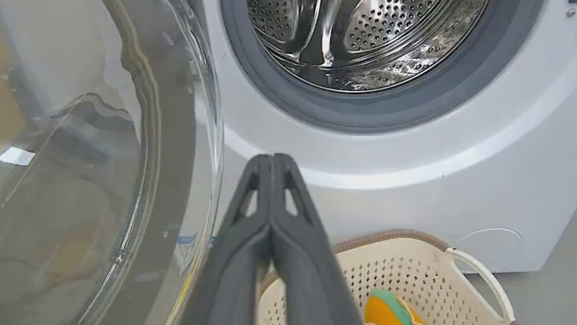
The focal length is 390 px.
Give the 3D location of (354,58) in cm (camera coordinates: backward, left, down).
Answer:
(-81.2, -13.8, -21.9)

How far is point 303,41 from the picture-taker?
2.665ft

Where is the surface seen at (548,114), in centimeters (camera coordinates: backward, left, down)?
(-45.8, -30.9, -5.7)

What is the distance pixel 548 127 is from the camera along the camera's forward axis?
46.8 centimetres

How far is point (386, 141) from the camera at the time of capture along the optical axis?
0.51m

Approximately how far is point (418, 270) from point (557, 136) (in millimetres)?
262

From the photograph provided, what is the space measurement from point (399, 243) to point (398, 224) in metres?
0.03

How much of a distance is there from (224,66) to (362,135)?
197 mm

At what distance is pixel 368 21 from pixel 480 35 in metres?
0.34

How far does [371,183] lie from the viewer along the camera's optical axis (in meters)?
0.54

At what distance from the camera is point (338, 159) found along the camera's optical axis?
20.68 inches

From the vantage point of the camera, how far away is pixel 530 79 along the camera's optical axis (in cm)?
45.0

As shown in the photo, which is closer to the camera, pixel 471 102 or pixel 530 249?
pixel 471 102

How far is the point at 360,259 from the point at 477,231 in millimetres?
182

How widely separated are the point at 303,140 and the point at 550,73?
11.91 inches

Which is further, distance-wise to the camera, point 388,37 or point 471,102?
point 388,37

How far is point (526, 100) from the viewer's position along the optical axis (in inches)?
18.33

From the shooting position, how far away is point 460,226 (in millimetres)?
581

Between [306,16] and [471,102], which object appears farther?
[306,16]

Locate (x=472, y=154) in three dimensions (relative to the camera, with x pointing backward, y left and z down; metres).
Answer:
(-0.506, -0.238, -0.010)

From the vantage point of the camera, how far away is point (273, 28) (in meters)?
0.78
